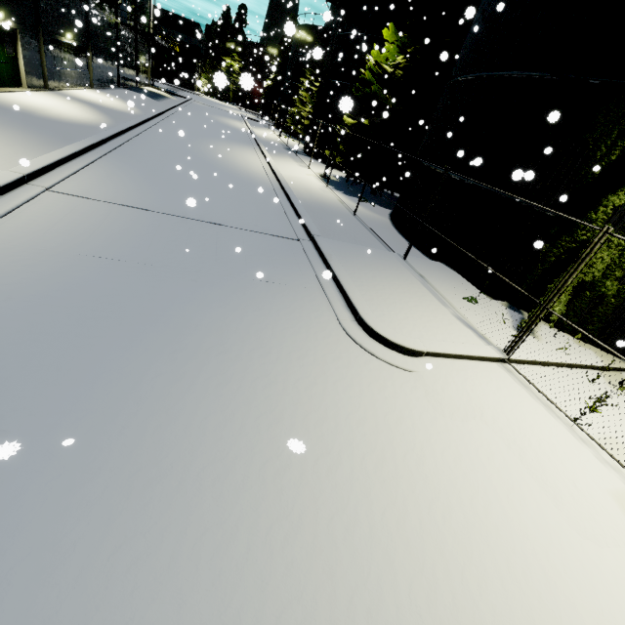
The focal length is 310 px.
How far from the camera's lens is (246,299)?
6.24 m

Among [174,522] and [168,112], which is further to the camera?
[168,112]

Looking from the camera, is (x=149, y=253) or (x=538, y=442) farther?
(x=149, y=253)

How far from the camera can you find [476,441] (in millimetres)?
4805

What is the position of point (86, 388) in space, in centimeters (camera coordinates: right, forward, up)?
(-265, 366, -89)

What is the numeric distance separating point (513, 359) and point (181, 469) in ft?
22.7

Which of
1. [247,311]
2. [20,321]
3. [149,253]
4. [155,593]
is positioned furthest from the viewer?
[149,253]

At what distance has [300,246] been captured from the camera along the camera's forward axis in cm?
955

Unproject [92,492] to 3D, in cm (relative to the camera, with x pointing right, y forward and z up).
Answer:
(-200, 284, -164)

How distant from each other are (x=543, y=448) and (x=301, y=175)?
19578 millimetres

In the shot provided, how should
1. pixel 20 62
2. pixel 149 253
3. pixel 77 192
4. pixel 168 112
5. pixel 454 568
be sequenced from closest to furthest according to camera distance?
pixel 454 568 → pixel 149 253 → pixel 77 192 → pixel 20 62 → pixel 168 112

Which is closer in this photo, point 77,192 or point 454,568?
point 454,568

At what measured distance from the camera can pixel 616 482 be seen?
4809mm

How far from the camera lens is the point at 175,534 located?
2766 mm

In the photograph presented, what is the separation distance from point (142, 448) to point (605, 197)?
1125 centimetres

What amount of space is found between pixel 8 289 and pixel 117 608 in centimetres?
457

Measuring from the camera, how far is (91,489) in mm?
2857

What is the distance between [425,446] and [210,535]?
2982mm

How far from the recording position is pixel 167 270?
6297 millimetres

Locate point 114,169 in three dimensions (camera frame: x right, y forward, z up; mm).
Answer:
(-6630, 10477, 4796)

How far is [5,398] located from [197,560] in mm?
2633

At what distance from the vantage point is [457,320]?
7730 mm

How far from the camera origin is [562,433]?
17.9 feet
